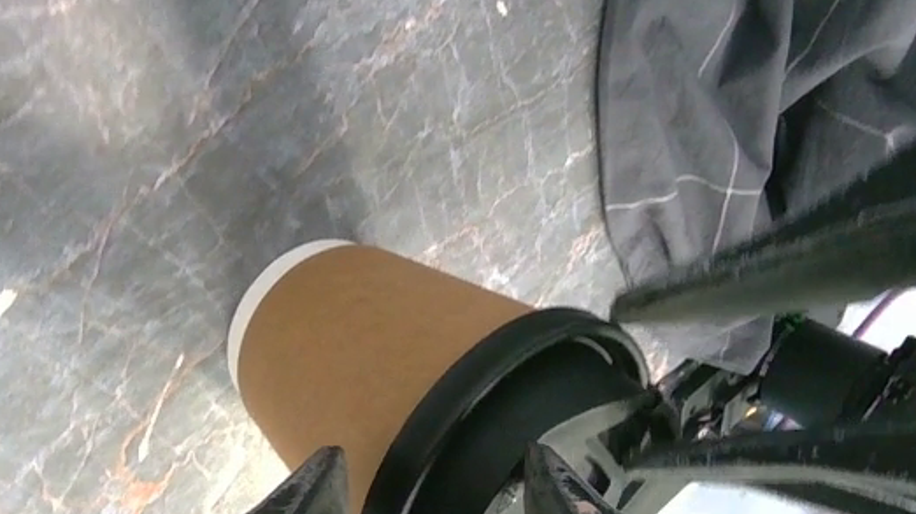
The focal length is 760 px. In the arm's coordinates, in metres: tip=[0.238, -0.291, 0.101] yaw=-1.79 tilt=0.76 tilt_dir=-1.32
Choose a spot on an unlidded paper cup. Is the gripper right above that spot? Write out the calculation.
Unlidded paper cup: pixel (355, 325)
Where the gripper would land: (422, 451)
Error right in the image ≈ 0.012 m (as if seen from straight overhead; perspective puts the point's pixel left of the landing spot)
Error up in the image ≈ 0.007 m
Image right, in the arm's axes = (cos(yaw), sin(yaw)) = (cos(-1.79), sin(-1.79)) = (-0.217, -0.976)
Image up, in the arm's axes = (-sin(yaw), cos(yaw)) = (0.976, -0.217)
Move = error right × image right + error up × image up = 0.012 × (-0.217, -0.976) + 0.007 × (0.976, -0.217) = (0.004, -0.013) m
New position = tip + move = (0.238, -0.291) + (0.004, -0.013) = (0.242, -0.304) m
Length of the move = √(0.004² + (-0.013)²) = 0.014 m
Lined up (within 0.02 m)? 0.014 < 0.02, so yes
